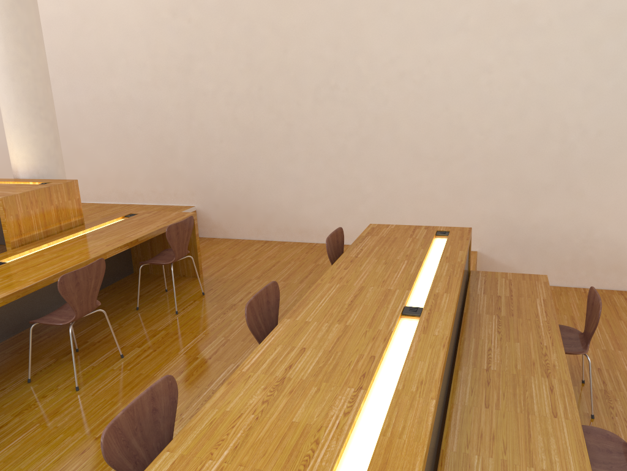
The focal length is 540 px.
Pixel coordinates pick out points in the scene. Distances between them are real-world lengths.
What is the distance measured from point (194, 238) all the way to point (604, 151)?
3741 mm

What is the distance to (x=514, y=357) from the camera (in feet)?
8.94

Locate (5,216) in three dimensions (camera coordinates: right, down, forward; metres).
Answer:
(-2.21, -0.13, 3.89)

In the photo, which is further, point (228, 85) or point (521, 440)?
point (228, 85)

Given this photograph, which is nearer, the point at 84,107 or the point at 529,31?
the point at 529,31

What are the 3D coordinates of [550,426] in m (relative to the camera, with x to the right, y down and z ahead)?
(0.95, 0.76, 2.17)

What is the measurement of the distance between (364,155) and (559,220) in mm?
1961

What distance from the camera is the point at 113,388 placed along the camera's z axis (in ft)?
10.4

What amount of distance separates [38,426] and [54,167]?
2.72 m

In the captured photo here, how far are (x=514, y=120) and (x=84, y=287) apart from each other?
3.91m

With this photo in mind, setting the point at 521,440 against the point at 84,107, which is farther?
the point at 84,107

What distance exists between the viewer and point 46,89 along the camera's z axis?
15.5 ft

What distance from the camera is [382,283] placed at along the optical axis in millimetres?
2938

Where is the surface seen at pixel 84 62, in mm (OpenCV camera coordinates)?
(-2645, -2001, 6280)

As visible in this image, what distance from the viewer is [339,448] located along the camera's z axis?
1.61 meters

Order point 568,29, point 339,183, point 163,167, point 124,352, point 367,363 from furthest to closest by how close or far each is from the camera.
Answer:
point 163,167
point 339,183
point 568,29
point 124,352
point 367,363

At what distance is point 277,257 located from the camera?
5479 millimetres

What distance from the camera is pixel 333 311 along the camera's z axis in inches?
102

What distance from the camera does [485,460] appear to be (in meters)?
1.99

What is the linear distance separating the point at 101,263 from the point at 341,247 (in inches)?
61.6

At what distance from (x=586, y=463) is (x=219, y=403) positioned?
133 cm

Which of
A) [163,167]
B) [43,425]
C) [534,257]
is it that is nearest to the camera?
[43,425]

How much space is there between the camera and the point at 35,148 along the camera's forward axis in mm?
4711
